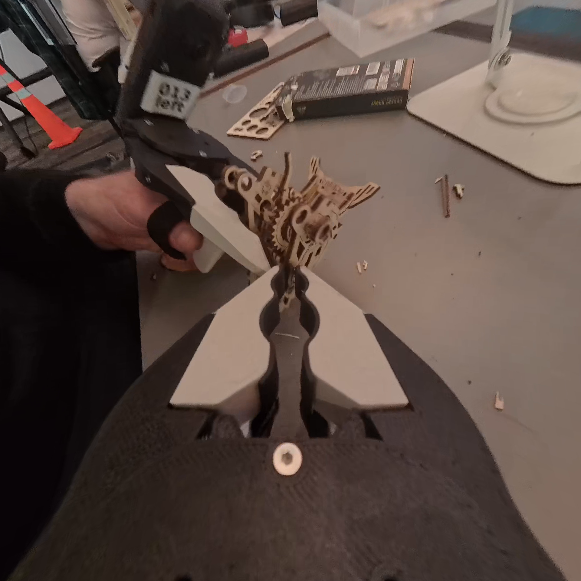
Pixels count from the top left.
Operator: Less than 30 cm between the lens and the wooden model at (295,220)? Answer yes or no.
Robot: yes
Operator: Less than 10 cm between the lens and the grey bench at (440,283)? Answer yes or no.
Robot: no
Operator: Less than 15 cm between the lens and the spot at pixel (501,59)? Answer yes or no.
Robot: no
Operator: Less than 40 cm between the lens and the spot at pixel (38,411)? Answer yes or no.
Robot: yes
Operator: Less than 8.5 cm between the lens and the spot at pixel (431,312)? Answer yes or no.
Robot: no
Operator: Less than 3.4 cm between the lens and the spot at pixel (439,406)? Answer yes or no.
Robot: no
